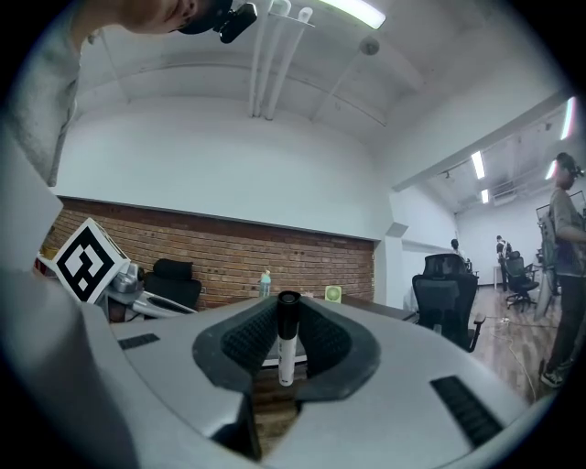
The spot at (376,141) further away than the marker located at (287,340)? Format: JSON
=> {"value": true}
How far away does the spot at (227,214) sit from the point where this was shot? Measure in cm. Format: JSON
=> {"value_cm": 110.8}
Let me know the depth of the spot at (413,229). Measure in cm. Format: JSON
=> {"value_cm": 194.1}
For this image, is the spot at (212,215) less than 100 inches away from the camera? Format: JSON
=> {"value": true}
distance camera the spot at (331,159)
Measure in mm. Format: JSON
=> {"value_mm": 1633}
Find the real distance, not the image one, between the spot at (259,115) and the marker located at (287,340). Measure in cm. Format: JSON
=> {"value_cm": 208.5}
